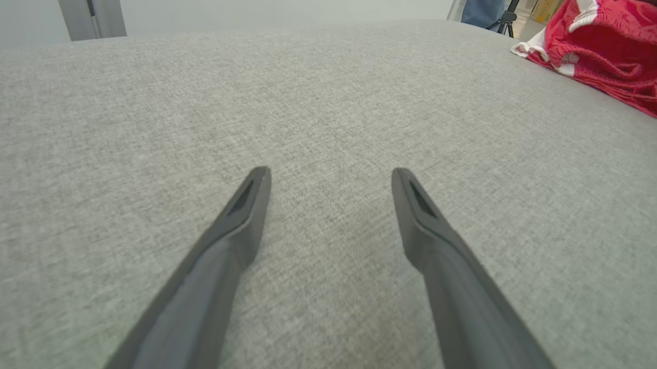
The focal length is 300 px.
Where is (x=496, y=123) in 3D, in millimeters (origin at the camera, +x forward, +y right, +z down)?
(250, 140, -51)

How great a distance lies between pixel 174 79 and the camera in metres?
0.221

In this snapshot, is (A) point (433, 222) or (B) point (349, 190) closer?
(A) point (433, 222)

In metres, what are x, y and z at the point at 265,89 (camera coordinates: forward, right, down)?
(0.232, -0.050, -0.075)

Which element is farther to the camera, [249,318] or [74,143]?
[74,143]

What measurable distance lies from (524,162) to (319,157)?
5.83 inches

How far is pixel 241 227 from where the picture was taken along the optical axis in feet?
0.338

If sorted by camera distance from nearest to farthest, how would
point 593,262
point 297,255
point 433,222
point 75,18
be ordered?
point 433,222 → point 297,255 → point 593,262 → point 75,18

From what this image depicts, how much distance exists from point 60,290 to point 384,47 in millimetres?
366

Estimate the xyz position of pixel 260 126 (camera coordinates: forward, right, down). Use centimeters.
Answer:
(19.3, -4.5, -3.8)

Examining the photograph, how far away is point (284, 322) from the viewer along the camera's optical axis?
0.110 m

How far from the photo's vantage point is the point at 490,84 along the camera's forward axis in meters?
0.320

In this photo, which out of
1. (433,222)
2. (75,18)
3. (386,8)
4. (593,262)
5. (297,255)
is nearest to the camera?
(433,222)

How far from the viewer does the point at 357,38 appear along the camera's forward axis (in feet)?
1.208

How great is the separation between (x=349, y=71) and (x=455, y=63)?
0.512ft

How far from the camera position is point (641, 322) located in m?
0.110

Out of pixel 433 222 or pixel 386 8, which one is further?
pixel 386 8

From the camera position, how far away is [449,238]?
10.0 cm

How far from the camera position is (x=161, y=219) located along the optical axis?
0.132 metres

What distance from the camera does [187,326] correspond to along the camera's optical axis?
77 mm

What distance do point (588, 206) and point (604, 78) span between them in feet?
0.598

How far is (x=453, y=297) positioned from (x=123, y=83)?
9.60 inches

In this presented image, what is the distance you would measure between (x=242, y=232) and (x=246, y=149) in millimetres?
82
